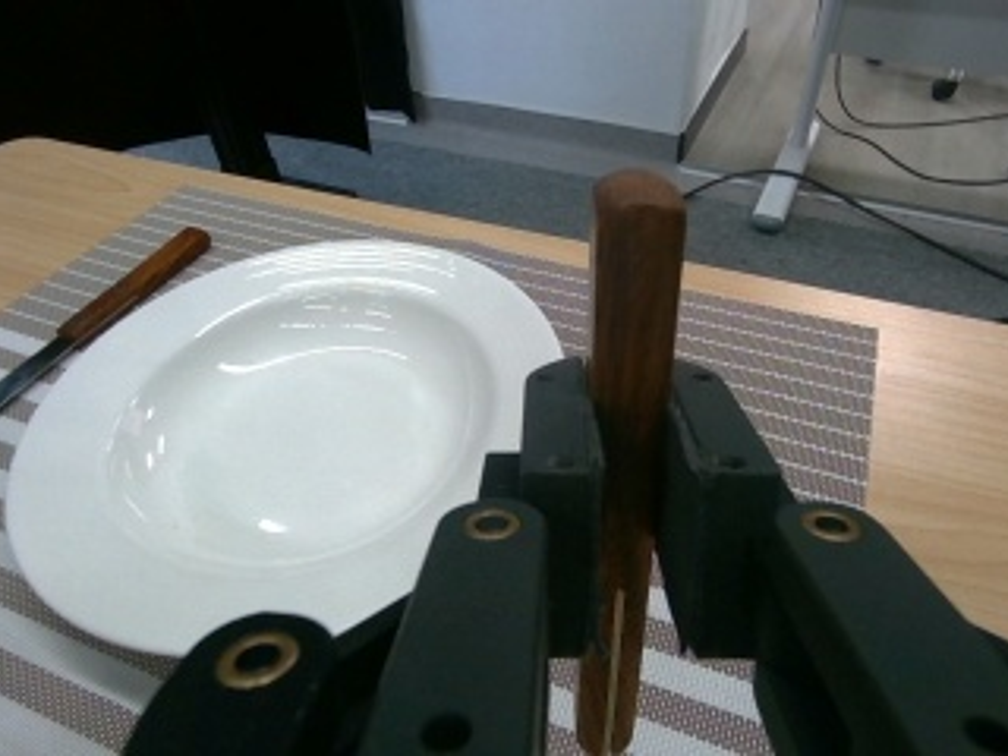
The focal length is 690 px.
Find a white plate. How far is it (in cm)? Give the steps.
Position in the image: (266, 429)
Edges: (112, 641), (416, 247)
Apparent size = sqrt((416 - 112)**2 + (641 - 247)**2) = 498 px
Actual size ~ 20.9 cm
Depth = focal length * actual size / apparent size = 690 * 20.9 / 498 = 29.0 cm
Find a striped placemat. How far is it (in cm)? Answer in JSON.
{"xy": [7, 675], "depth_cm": 23.2}
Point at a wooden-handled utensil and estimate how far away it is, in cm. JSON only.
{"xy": [650, 297], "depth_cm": 8.3}
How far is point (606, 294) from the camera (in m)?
0.084
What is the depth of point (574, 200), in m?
1.676
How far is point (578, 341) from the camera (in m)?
0.343
